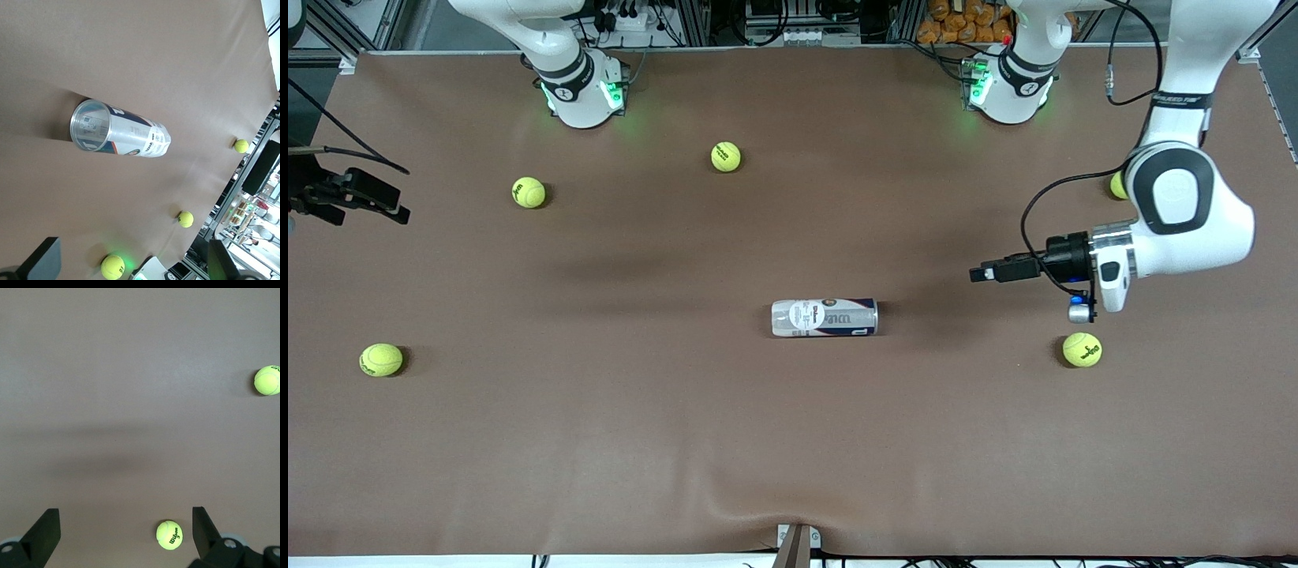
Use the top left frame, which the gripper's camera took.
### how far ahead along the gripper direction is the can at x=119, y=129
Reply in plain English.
Estimated 209 mm.

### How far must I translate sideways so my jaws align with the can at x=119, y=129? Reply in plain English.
Close to 35 mm left.

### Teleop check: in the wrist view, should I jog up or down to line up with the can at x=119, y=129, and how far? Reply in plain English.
Go 85 mm up.

